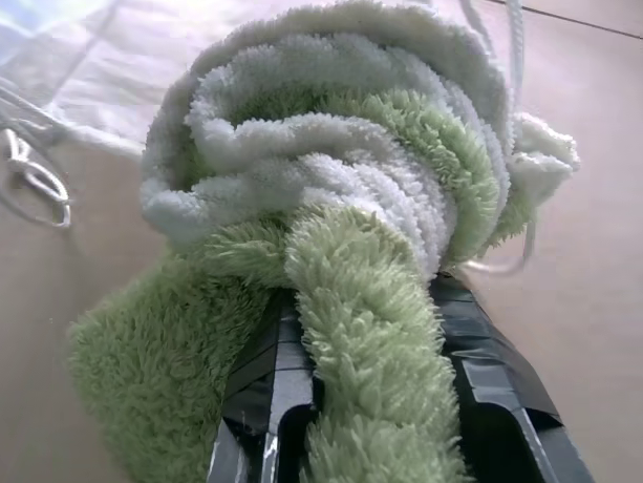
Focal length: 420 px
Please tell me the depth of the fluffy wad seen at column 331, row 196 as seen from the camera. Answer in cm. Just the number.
6.7
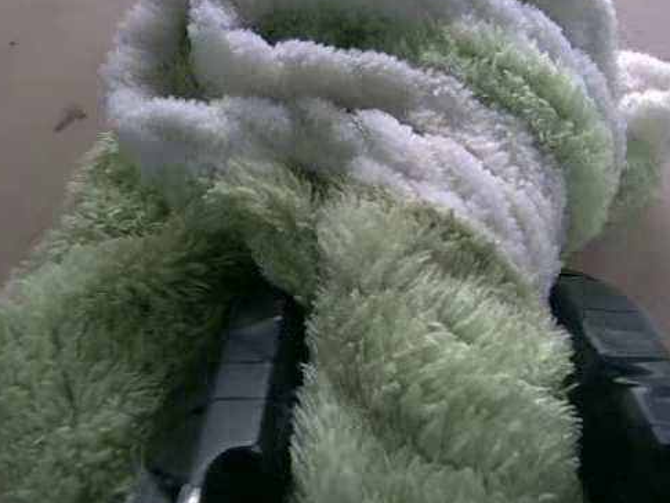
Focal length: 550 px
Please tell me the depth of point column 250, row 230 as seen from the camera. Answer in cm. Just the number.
7.0
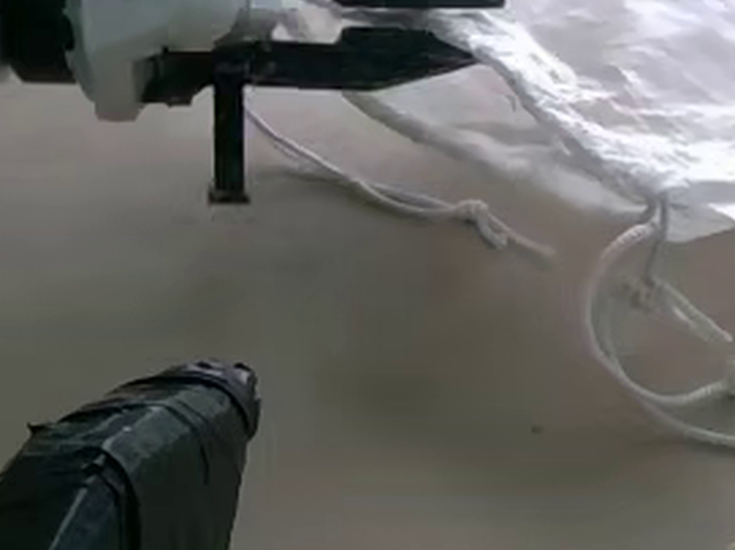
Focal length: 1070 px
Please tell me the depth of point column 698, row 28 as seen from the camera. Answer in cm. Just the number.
33.5
